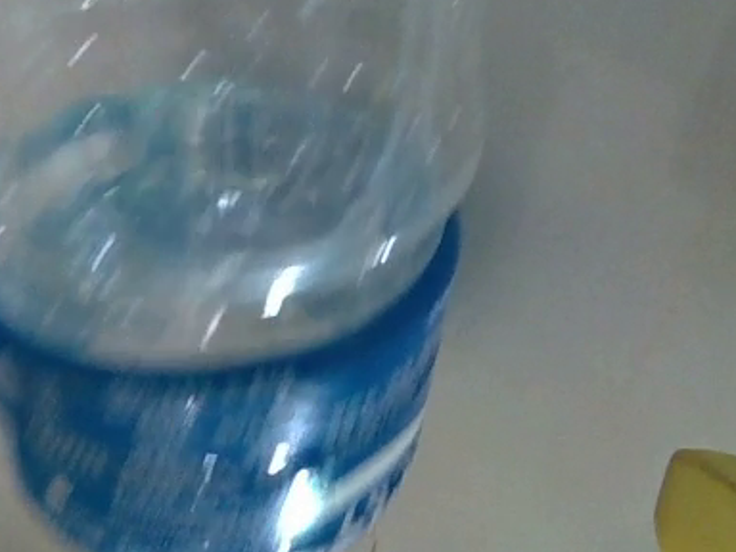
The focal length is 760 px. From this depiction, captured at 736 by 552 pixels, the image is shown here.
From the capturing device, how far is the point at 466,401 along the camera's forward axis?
0.145m

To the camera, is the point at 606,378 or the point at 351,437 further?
the point at 606,378

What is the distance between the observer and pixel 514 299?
0.417ft

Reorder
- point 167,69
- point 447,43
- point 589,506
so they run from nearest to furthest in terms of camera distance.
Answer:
point 447,43, point 167,69, point 589,506

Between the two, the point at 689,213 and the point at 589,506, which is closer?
the point at 689,213

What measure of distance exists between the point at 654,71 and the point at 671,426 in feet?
0.198

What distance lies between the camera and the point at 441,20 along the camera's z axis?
0.342 feet

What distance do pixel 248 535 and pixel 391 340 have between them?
2.9 centimetres

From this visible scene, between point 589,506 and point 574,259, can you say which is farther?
point 589,506

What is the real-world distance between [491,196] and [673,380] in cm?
4.1

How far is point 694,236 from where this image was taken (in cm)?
10.9

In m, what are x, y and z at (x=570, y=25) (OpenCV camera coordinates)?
(0.026, -0.032, 0.098)

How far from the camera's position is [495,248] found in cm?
12.3

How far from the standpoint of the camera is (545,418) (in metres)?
0.140

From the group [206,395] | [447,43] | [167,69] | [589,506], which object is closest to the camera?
[206,395]

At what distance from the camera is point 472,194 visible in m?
0.118

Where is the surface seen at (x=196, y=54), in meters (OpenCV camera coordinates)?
(-0.029, -0.037, 0.123)

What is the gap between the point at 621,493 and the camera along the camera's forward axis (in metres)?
0.143

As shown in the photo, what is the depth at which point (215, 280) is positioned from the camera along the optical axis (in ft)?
0.268

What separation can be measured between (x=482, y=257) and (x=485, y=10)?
0.040 meters

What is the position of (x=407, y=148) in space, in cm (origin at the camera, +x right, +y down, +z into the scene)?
(0.6, -2.0, 11.7)

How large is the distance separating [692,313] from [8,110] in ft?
0.437
